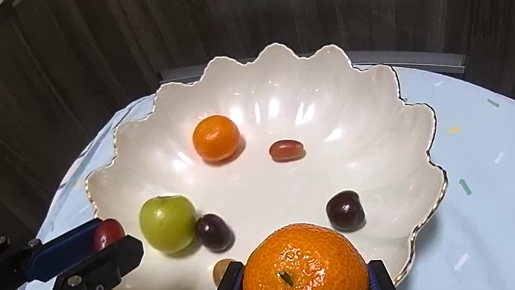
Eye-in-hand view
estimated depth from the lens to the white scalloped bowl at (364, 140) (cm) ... 27
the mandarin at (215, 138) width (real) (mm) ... 44
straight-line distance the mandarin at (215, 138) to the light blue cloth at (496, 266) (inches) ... 10
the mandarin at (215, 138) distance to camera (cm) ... 28
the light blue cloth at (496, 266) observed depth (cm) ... 19
